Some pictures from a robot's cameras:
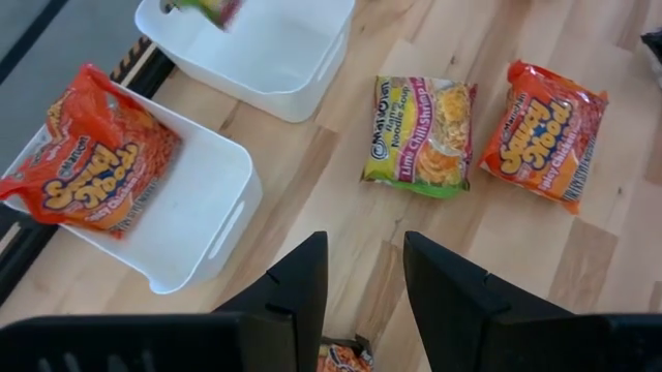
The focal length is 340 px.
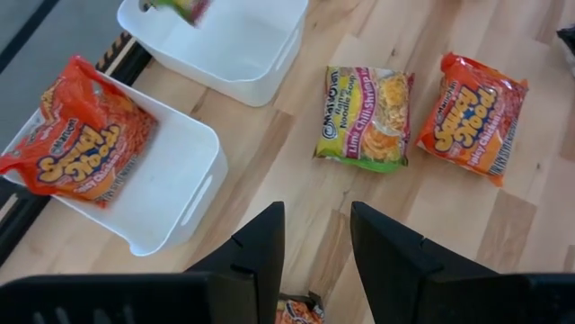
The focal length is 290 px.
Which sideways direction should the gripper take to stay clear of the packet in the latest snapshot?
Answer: right
